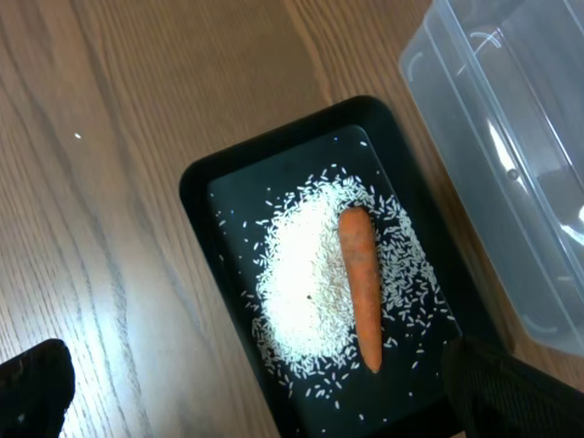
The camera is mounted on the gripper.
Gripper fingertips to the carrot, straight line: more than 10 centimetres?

Yep.

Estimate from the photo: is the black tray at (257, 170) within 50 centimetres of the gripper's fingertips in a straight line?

Yep.

